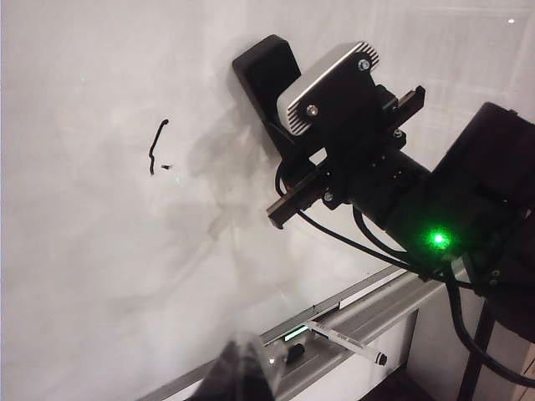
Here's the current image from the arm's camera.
[request] Which direction, left or right, aligns the end effector with the whiteboard @ (101, 276)?
[reply] left
[request] Say whether the arm needs to shift left or right to align with the stroke @ (156, 146).
[reply] Left, judging by the image.
[request] How far ahead along the tool axis is the whiteboard @ (101, 276) from the TCP? Roughly is fine.
[reply] It's 19 centimetres.
[request] How far does the TCP still need to travel forward to reach the level of the stroke @ (156, 146)? Roughly is fine.
[reply] 24 centimetres from the fingertips.
